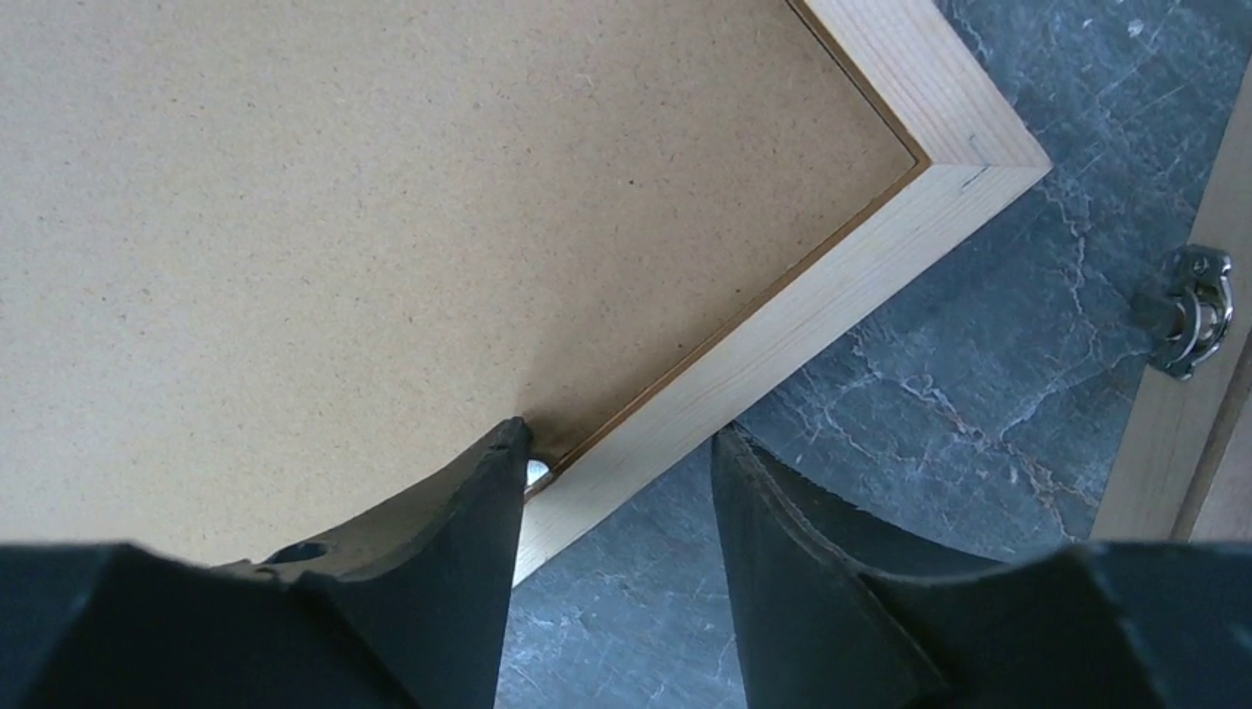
| width across the metal clasp seen at <1187, 302> | 0.023 m. |
| the rail seen at <829, 281> depth value | 0.135 m. |
